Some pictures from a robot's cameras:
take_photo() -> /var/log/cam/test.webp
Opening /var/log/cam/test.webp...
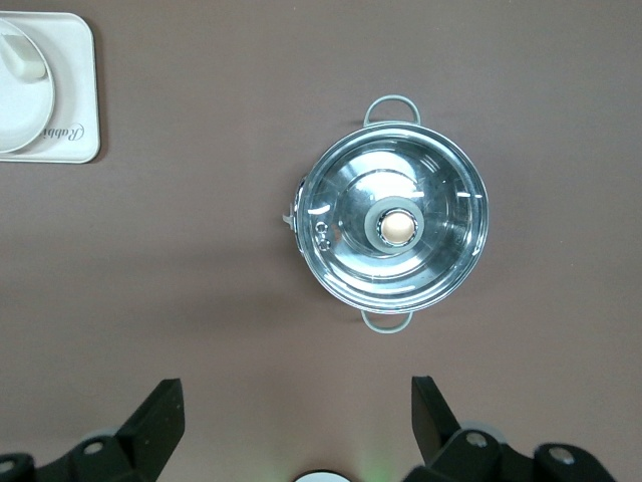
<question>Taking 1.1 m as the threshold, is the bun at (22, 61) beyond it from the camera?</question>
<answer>no</answer>
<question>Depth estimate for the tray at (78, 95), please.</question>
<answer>approximately 0.603 m</answer>
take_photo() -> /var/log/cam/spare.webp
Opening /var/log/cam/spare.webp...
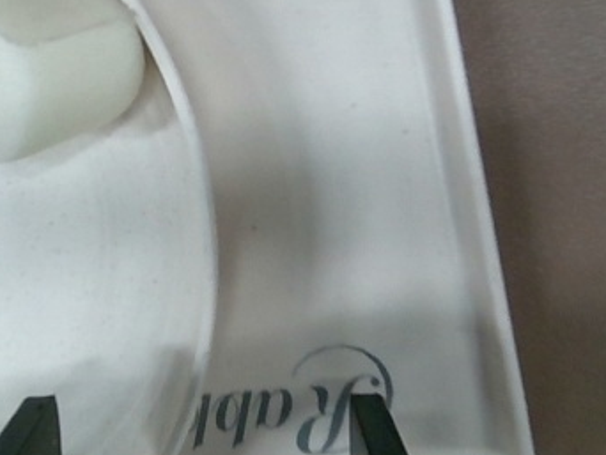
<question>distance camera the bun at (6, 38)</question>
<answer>approximately 0.134 m</answer>
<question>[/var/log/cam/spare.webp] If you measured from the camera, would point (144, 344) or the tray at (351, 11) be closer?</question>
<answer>the tray at (351, 11)</answer>
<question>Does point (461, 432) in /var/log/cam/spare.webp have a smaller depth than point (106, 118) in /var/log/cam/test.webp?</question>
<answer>yes</answer>
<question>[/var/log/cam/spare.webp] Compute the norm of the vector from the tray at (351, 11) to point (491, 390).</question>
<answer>approximately 0.093 m</answer>
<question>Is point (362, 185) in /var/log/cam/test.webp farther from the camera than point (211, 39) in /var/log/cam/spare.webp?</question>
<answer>yes</answer>
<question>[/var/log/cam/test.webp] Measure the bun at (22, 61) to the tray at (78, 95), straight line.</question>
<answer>approximately 0.092 m</answer>
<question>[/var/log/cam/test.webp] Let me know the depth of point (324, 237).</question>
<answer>approximately 0.528 m</answer>
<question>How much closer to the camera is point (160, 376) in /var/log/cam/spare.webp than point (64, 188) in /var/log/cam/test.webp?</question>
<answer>0.445 m</answer>
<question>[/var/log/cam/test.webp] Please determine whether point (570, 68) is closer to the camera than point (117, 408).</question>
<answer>yes</answer>
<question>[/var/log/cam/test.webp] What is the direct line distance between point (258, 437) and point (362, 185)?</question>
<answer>approximately 0.480 m</answer>
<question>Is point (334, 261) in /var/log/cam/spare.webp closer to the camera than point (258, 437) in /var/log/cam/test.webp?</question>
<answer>yes</answer>
